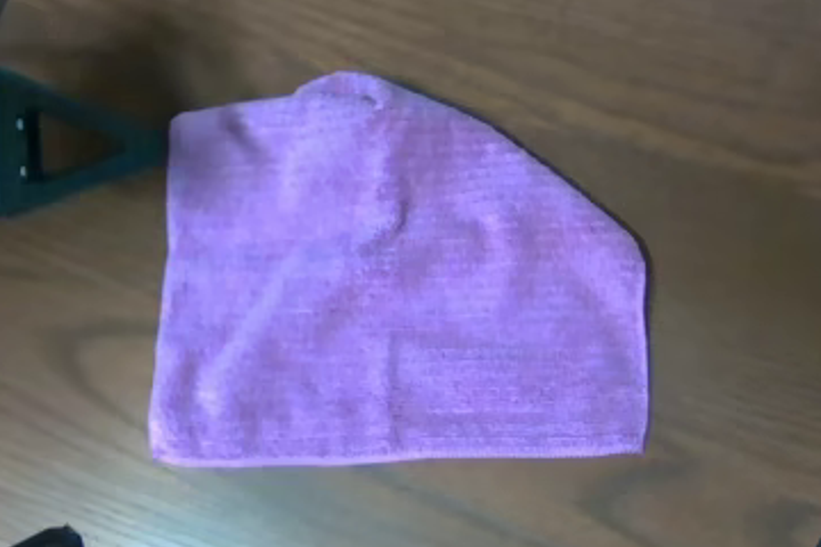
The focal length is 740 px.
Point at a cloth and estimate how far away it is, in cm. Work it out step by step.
Position in the image: (407, 286)
Endpoints: (168, 272), (642, 262)
Apparent span = sqrt((642 - 168)^2 + (272 - 262)^2) = 474 px
Physical span: about 28.5 cm
Distance from the camera = focal length * physical span / apparent span = 740 * 28.5 / 474 = 44.5 cm
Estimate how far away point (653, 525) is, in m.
0.402
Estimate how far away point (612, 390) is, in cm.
41.7
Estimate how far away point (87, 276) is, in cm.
46.2
